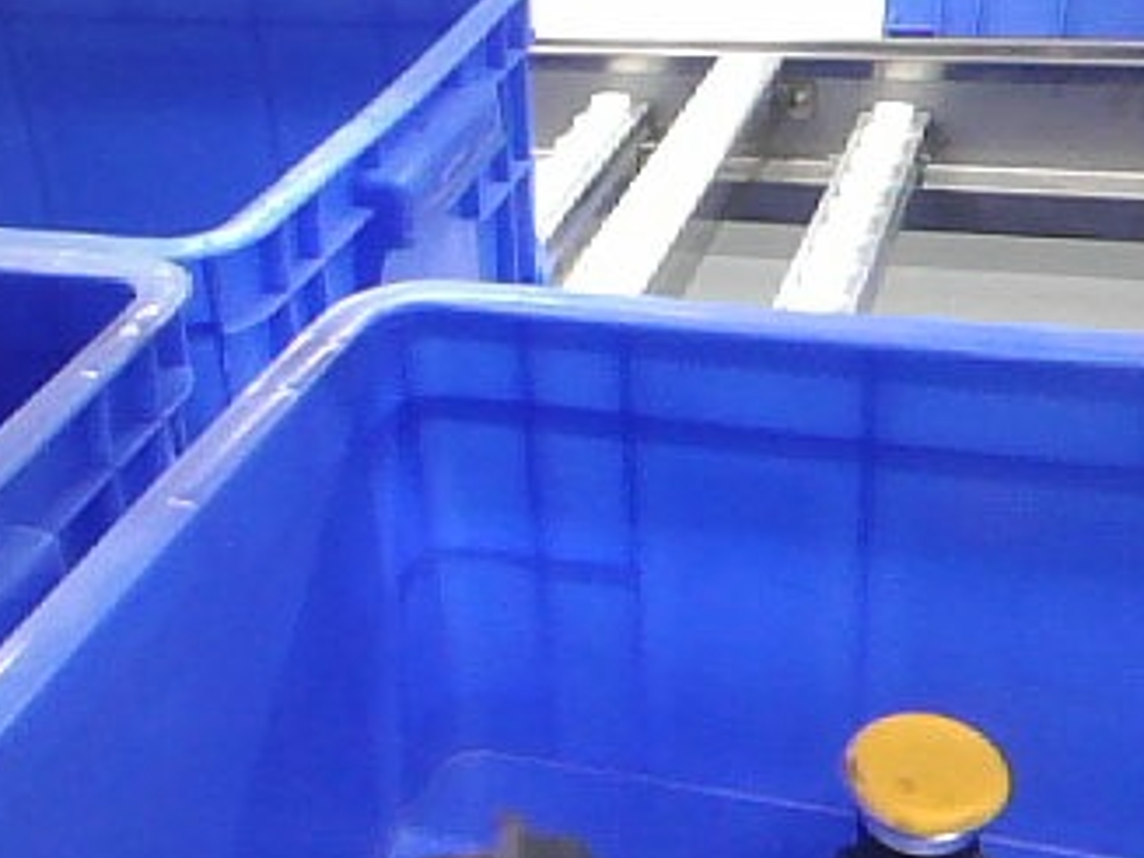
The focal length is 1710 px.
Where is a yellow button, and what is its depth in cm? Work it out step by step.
Position in the image: (925, 775)
Edges: (848, 773), (1009, 773)
Size in the image = 1009 - 848 = 161 px
Real size ≈ 3.7 cm
Depth = focal length · real size / size in the image = 1710 · 3.7 / 161 = 39.3 cm
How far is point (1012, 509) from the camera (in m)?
0.42
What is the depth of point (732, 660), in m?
0.47
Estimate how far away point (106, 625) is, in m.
0.34
